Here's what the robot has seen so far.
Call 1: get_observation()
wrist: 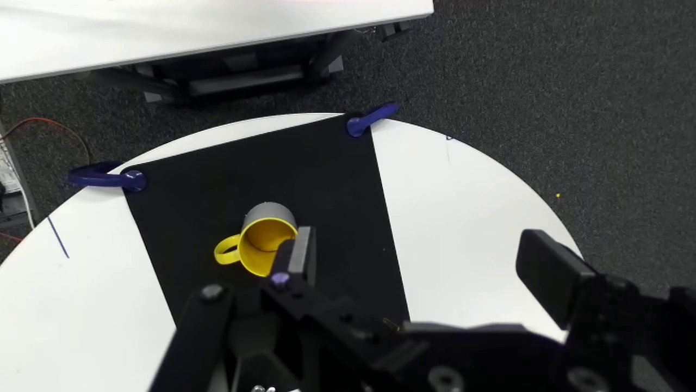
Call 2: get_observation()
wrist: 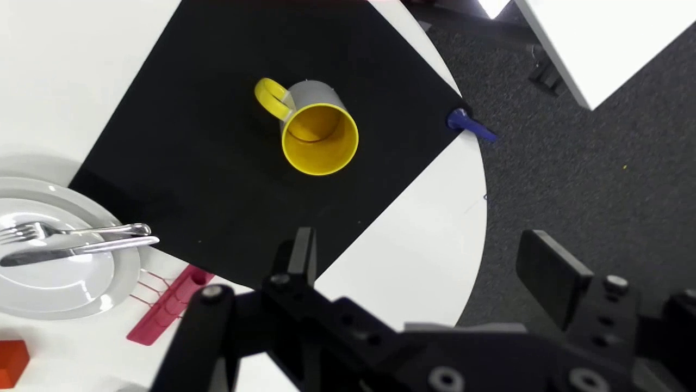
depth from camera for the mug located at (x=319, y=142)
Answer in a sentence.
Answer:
I'd say 48.6 cm.
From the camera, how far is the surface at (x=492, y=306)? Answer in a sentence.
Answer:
The camera is 194.3 cm from the surface at (x=492, y=306).
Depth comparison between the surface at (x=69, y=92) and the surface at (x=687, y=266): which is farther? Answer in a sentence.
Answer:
The surface at (x=687, y=266) lies farther out.
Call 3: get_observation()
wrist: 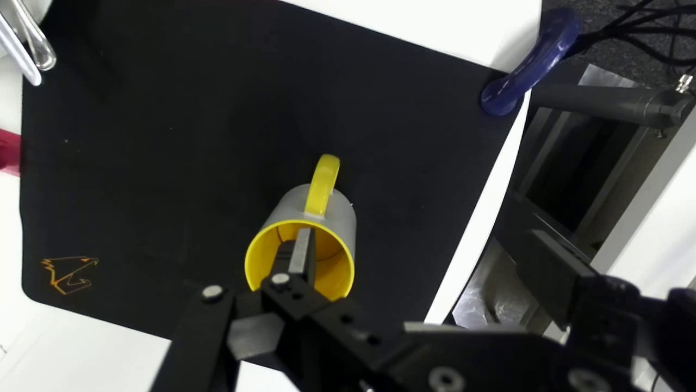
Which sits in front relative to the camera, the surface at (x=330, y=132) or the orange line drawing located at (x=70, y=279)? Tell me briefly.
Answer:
The surface at (x=330, y=132), I think.
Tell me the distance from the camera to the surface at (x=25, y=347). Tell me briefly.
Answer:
Close to 44.1 cm.
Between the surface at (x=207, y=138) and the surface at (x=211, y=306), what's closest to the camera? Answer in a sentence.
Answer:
The surface at (x=211, y=306) is closer to the camera.
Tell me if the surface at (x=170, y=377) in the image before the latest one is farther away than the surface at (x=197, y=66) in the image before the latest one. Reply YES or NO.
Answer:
NO
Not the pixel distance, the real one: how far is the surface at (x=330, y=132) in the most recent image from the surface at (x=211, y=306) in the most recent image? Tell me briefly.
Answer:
Around 25.5 cm.
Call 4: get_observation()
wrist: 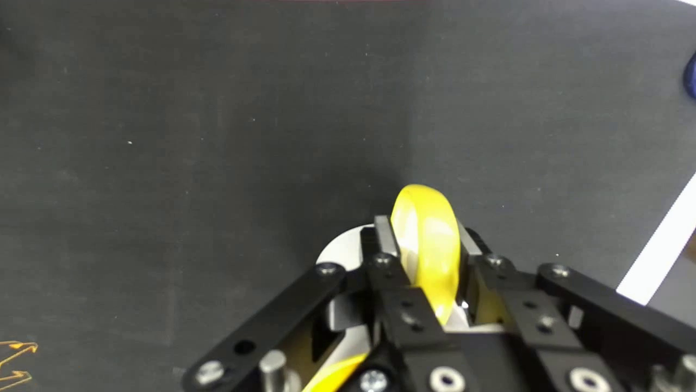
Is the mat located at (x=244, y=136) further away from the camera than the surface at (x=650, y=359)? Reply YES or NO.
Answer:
YES
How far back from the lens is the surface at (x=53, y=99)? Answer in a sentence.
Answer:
I'd estimate 18.9 cm.
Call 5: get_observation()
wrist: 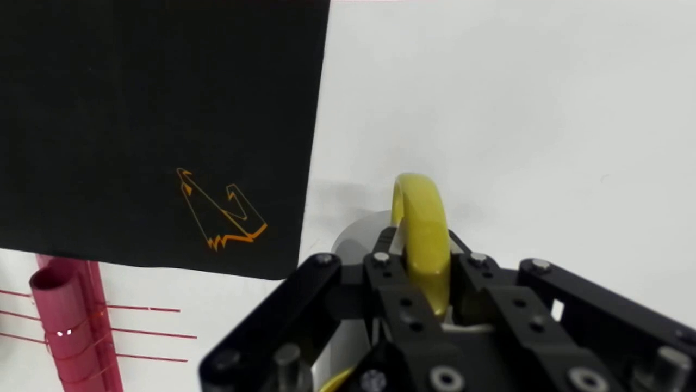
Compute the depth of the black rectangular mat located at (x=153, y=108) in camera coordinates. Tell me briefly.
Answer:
Estimated at 20.9 cm.
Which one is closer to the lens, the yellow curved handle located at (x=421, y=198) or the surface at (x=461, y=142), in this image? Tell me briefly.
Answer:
Looks like the yellow curved handle located at (x=421, y=198).
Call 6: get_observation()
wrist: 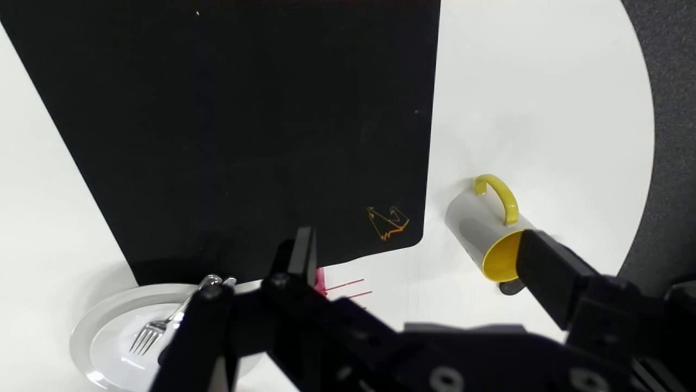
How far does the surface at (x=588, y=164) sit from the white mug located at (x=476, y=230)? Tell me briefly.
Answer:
About 21.3 cm, straight-line.
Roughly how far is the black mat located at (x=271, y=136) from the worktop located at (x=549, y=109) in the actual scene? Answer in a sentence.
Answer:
It's about 33.6 cm.
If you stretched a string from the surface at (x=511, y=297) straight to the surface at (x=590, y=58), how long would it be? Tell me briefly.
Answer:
roughly 39.9 cm
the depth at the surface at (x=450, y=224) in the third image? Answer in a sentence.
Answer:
I'd estimate 36.2 cm.
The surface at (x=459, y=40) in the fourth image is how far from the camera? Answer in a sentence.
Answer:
I'd estimate 17.7 cm.
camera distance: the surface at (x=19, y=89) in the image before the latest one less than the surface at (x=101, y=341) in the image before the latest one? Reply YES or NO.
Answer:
YES
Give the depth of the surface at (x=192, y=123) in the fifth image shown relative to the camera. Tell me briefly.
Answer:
Roughly 21.4 cm from the viewpoint.
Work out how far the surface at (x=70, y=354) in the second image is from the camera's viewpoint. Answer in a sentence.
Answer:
I'd estimate 61.3 cm.
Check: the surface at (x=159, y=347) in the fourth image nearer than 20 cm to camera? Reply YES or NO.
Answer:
NO
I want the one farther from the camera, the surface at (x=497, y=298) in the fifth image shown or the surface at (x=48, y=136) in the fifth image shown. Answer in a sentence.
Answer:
It's the surface at (x=48, y=136) in the fifth image shown.
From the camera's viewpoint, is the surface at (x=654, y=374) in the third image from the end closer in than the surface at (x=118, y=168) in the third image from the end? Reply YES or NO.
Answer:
YES
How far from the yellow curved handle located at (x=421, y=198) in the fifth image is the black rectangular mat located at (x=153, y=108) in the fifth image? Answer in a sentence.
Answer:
I'd say 15.8 cm.
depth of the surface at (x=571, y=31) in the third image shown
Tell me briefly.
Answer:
27.7 cm.
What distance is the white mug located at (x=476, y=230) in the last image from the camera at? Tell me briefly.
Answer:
Roughly 44.8 cm.
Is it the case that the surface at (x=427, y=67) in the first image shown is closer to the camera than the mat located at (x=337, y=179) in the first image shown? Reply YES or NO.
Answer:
NO
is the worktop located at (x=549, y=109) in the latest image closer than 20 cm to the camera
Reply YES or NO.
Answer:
NO
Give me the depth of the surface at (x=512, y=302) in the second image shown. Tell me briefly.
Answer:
195.4 cm or so.
